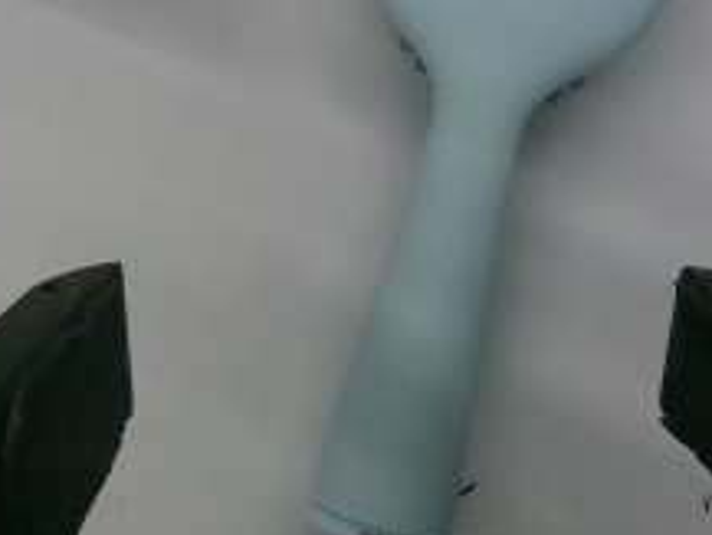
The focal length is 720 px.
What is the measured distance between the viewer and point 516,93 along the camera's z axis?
155mm

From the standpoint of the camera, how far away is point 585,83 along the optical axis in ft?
0.62

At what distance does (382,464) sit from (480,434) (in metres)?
0.04

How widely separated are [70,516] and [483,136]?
111 mm

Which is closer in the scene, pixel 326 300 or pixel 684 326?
pixel 684 326

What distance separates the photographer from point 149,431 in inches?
6.67

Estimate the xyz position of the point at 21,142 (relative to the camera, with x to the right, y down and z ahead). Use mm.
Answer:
(-93, -35, 194)

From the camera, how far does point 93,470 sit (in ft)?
0.27

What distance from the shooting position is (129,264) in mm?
182

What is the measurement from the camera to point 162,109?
0.636 feet

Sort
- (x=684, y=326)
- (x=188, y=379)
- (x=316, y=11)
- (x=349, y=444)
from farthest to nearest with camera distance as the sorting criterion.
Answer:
(x=316, y=11)
(x=188, y=379)
(x=349, y=444)
(x=684, y=326)

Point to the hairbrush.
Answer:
[493, 175]

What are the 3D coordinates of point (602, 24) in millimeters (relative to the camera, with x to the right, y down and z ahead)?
(53, -52, 154)

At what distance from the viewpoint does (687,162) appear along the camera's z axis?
180 millimetres

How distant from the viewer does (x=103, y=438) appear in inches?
3.39

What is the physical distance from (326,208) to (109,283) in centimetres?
9.7

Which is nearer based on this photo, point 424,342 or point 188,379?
point 424,342

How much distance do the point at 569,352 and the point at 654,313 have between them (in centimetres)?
2.2
